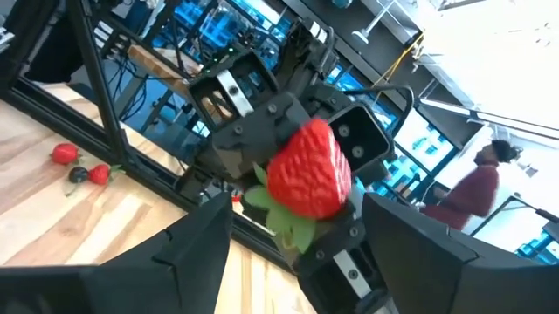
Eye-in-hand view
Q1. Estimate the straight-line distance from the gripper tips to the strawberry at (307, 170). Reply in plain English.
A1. The straight-line distance between the gripper tips and the strawberry at (307, 170) is 1.7cm.

